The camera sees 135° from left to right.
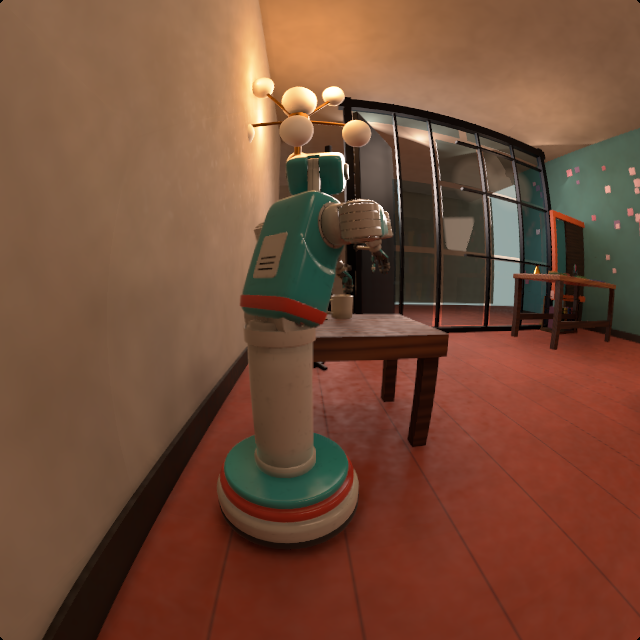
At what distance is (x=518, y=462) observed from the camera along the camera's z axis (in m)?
0.727

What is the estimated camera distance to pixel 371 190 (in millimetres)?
2418

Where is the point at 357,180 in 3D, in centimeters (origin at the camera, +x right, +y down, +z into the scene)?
(34.1, -126.9, 223.1)

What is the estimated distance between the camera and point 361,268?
7.686 feet

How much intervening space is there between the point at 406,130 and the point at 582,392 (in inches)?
178.61

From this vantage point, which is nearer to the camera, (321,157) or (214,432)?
(321,157)

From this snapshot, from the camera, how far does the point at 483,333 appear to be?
309.5 centimetres

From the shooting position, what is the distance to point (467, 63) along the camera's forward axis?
1.782m

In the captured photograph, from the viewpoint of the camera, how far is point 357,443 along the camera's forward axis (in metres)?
1.000

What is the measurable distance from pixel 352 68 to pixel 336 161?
3.146m

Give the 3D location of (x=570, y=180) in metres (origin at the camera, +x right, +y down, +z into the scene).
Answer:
(4.654, -2.592, 3.011)

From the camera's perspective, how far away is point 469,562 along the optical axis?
0.394 m

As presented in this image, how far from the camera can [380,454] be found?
91.8 cm

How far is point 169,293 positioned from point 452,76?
3.845m

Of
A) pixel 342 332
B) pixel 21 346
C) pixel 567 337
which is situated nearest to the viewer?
pixel 21 346

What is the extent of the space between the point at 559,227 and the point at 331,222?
15.621 feet

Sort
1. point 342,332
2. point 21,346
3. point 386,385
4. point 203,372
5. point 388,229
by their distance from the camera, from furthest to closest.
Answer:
point 386,385
point 203,372
point 342,332
point 388,229
point 21,346

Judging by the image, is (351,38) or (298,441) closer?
(298,441)

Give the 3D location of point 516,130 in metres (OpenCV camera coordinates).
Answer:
(3.240, -3.125, 2.854)

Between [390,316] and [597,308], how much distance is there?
461.5cm

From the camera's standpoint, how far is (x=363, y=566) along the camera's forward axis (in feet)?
1.457

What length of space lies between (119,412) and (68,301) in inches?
11.73

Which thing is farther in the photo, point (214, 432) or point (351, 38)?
point (351, 38)
